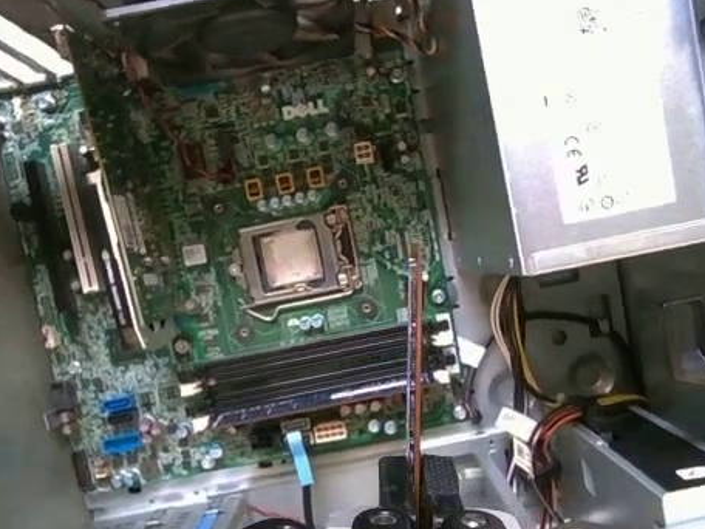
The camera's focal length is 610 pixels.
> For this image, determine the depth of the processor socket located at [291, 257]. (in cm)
Roughly 36.4 cm.
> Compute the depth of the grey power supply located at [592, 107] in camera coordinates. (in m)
Roughly 0.224 m from the viewpoint.
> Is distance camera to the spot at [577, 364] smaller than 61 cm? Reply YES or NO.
YES
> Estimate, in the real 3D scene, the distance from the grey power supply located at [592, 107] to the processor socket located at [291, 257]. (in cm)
About 19.4 cm apart.
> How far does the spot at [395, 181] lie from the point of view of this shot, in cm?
It's about 36.8 cm away.
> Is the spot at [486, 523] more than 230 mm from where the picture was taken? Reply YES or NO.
NO
